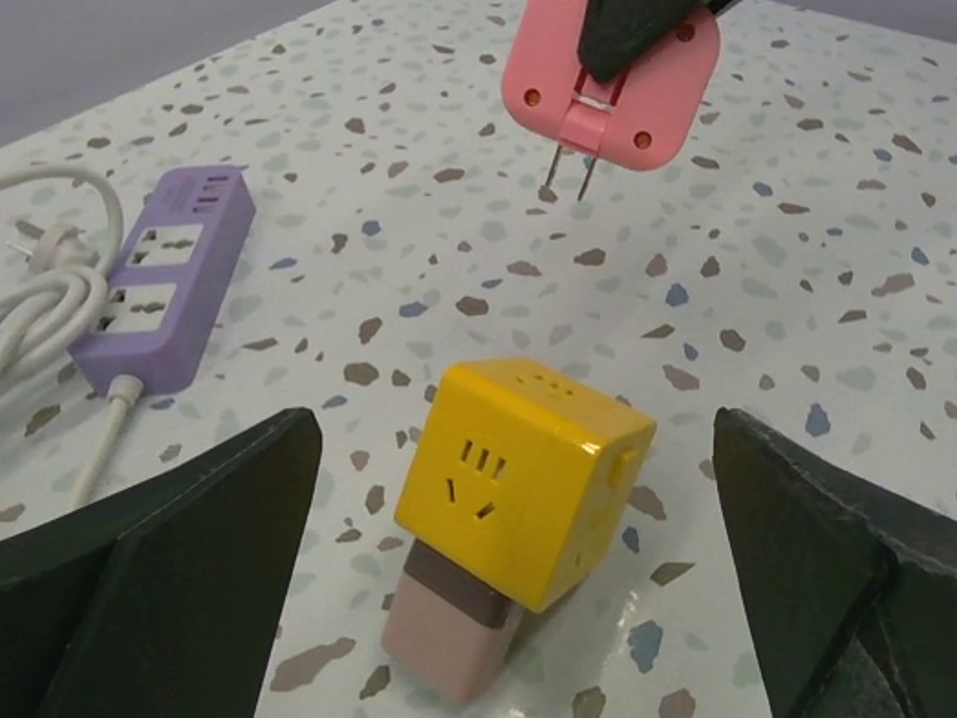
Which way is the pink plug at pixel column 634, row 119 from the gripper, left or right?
right
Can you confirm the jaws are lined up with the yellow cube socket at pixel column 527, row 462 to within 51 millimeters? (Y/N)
N
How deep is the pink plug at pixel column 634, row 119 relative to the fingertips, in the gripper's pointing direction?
118 millimeters
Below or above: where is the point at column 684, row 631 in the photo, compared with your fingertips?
below
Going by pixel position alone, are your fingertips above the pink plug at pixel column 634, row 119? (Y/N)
N
